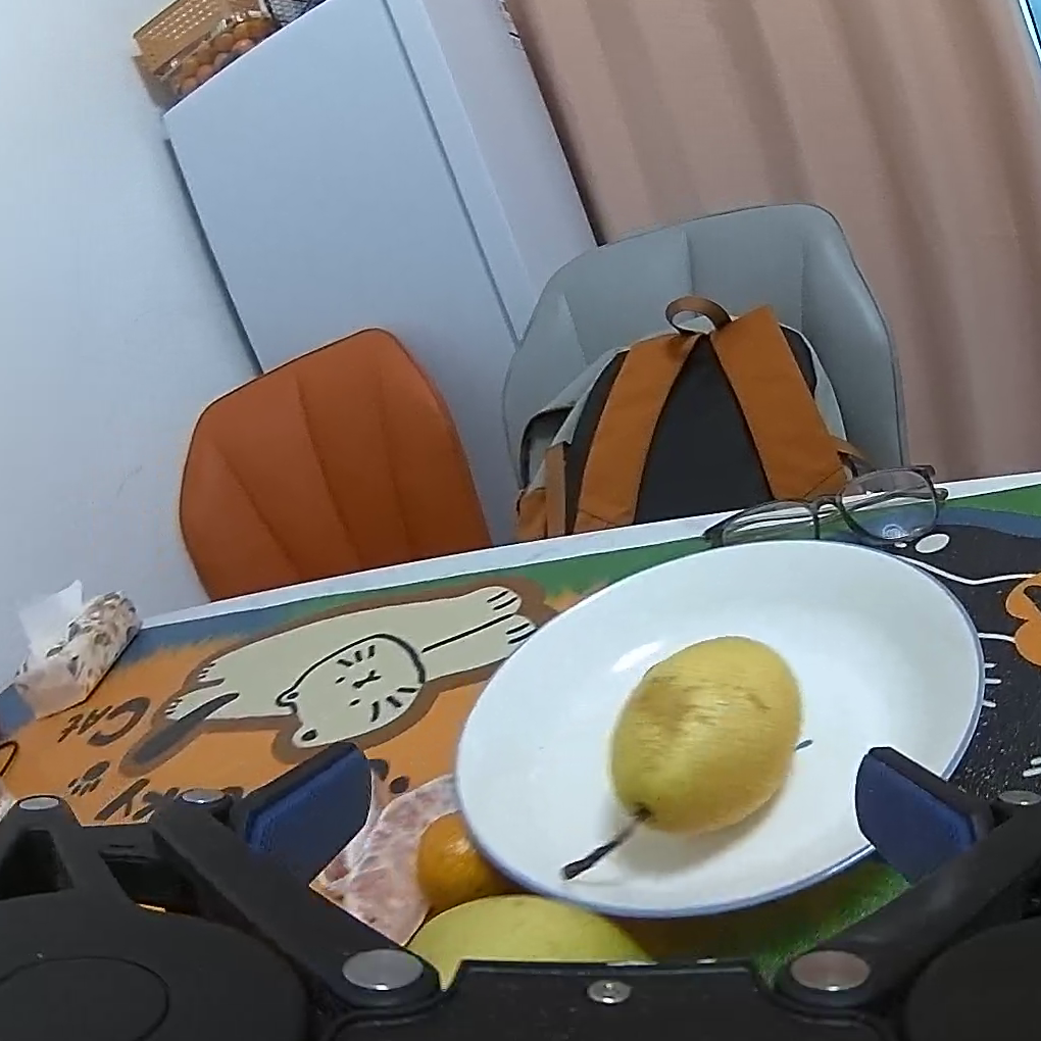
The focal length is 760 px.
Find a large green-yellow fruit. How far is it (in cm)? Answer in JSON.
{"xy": [702, 743], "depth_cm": 23.6}
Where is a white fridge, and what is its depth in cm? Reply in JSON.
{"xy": [374, 167], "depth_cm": 99.8}
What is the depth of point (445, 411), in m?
1.06
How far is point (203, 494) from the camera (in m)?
1.06
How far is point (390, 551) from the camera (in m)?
1.15
